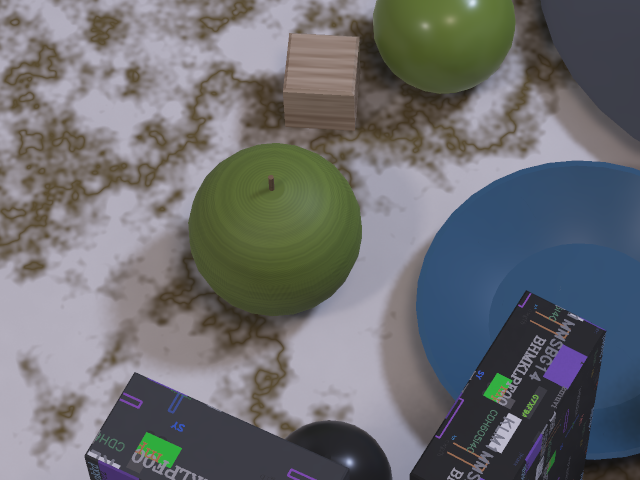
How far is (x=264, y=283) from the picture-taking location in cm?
112.5

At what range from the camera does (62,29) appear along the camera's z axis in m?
1.262

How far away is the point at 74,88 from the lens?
1244 millimetres

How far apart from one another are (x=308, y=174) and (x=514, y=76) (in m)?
0.159

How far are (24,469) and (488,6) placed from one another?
1.029 ft

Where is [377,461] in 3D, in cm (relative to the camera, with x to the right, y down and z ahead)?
(2.5, 9.8, 108.8)

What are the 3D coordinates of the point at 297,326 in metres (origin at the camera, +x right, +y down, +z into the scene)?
(-0.011, 0.041, 1.174)

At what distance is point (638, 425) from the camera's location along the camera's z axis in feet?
3.703

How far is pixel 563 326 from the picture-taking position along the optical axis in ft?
3.177

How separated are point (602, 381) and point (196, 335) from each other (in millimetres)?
193

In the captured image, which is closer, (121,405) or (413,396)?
(121,405)

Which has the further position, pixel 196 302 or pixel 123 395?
pixel 196 302

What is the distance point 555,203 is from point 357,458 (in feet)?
0.603

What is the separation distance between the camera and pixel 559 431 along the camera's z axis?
3.207ft

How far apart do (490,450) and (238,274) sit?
0.723 feet

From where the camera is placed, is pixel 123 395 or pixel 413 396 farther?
pixel 413 396

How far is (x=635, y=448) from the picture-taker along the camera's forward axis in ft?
3.647

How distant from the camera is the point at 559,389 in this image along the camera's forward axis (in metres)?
0.955

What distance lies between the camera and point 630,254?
1.184m

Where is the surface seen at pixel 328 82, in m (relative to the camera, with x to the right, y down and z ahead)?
(0.004, -0.077, 1.200)

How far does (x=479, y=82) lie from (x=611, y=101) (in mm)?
66
